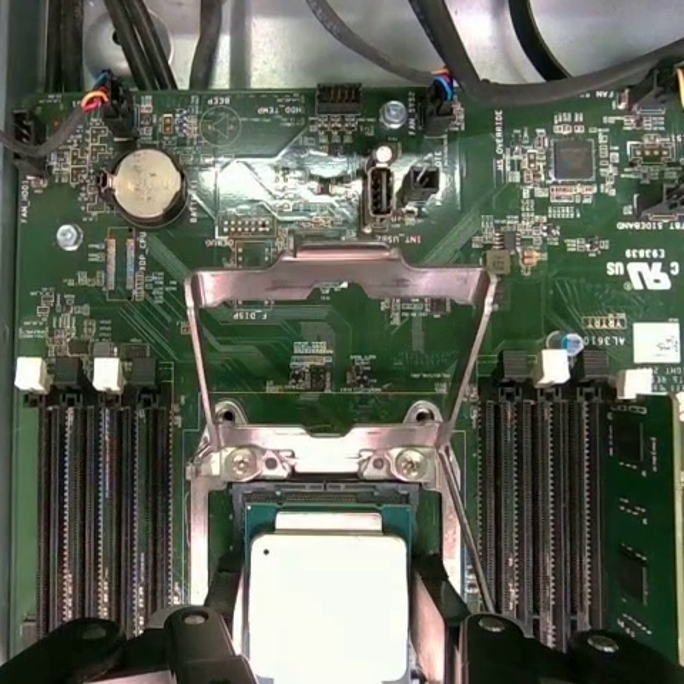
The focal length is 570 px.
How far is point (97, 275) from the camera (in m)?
0.17
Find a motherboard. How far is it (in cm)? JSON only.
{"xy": [587, 203], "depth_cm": 16.1}
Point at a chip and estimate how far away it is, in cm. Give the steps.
Location: (572, 156)
Opposite edges: (553, 160), (593, 160)
Span in the image = 593 - 553 = 40 px
Physical span ≈ 1.1 cm
Distance = focal length · physical span / span in the image = 570 · 1.1 / 40 = 15.7 cm
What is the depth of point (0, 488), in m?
0.16
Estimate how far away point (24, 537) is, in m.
0.16
